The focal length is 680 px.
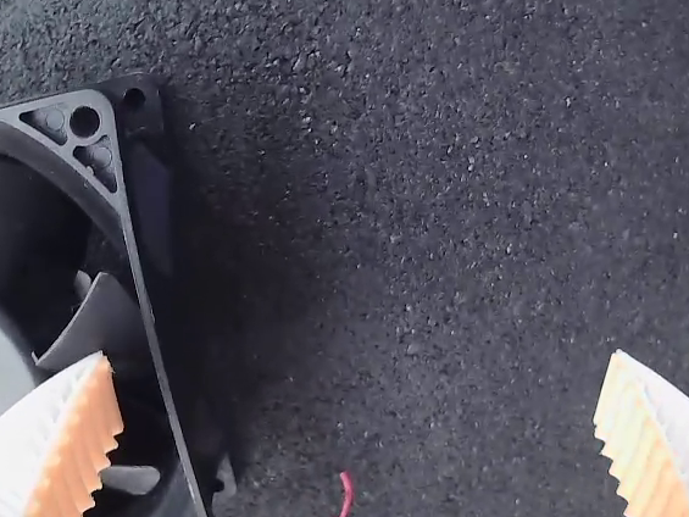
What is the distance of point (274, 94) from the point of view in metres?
0.119

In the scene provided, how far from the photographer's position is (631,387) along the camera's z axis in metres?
0.113

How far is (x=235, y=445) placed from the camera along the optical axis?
5.55 inches

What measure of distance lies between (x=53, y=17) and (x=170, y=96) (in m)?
0.030

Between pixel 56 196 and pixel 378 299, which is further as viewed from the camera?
pixel 378 299

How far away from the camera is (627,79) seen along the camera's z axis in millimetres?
120

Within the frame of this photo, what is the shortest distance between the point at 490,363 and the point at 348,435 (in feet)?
0.113

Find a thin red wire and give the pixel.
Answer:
[348,496]

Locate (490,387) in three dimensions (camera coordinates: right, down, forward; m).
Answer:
(0.031, 0.028, 0.140)

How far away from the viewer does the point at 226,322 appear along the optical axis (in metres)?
0.132

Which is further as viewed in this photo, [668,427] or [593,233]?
[593,233]

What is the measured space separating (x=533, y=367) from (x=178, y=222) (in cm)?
8.0

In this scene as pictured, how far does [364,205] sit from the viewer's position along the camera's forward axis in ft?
0.413

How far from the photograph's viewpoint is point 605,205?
0.128m

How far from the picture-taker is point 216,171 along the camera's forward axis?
4.81 inches

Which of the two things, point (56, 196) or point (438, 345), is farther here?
point (438, 345)

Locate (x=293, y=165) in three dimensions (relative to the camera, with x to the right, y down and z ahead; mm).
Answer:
(-9, -17, 123)
